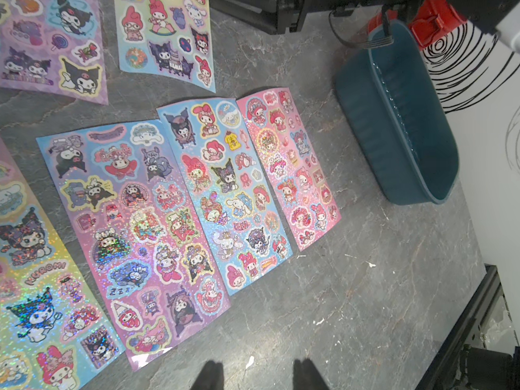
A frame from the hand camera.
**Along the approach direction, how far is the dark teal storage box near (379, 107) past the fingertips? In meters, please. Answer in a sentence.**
Only counting the approach direction, the dark teal storage box near (379, 107) is forward of the fingertip plane by 0.301 meters.

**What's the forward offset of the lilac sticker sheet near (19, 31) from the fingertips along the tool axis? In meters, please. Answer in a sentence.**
Only counting the approach direction, the lilac sticker sheet near (19, 31) is forward of the fingertip plane by 0.157 meters.

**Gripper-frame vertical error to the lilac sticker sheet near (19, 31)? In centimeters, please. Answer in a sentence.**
For the arm to point straight at the lilac sticker sheet near (19, 31), its up/down shift in the end effector's frame is 11.5 centimeters up.

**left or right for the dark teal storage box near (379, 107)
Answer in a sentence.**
To reach the dark teal storage box near (379, 107), the hand has to go right.

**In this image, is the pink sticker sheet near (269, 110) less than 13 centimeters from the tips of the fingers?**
No.

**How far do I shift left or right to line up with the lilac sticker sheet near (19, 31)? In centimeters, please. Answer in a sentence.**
The TCP must translate sideways to align with the lilac sticker sheet near (19, 31), by 16.4 centimeters to the left.

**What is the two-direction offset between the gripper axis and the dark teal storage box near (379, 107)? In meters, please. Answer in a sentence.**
In the tool frame, pointing the fingers straight at the dark teal storage box near (379, 107) calls for a shift of 0.157 meters to the right and 0.057 meters up.

